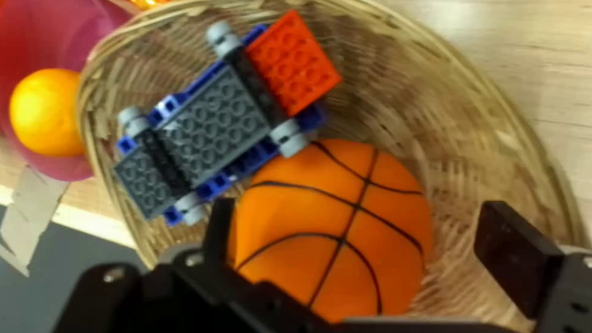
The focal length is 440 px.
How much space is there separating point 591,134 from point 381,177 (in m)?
0.10

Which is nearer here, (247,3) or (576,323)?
(576,323)

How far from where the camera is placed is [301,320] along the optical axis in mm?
85

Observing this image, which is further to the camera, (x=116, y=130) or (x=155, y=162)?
(x=116, y=130)

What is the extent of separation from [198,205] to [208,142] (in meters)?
0.03

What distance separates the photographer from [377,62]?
18.2cm

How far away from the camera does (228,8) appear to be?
17.4 cm

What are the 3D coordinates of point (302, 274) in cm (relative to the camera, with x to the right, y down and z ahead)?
(0.2, 3.8, 15.7)

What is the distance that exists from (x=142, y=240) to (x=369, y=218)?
0.12m

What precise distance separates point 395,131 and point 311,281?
0.09m

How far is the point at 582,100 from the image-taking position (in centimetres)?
19.4

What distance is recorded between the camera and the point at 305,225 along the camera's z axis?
162 mm

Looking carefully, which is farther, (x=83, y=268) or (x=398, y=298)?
(x=83, y=268)

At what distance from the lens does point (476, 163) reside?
0.18 meters

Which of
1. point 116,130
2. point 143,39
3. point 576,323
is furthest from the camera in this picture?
point 116,130

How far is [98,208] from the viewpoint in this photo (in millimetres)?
323

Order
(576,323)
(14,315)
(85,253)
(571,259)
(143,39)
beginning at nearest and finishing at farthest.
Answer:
(576,323) < (571,259) < (143,39) < (85,253) < (14,315)

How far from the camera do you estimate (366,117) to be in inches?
8.22

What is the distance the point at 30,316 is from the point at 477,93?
2.28 m

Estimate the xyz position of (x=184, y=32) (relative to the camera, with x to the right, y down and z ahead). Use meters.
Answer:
(-0.048, -0.058, 0.187)

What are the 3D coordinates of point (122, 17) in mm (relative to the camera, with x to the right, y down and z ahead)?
(-98, -84, 244)

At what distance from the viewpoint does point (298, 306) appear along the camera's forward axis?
0.09 meters

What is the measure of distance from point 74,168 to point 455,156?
224mm
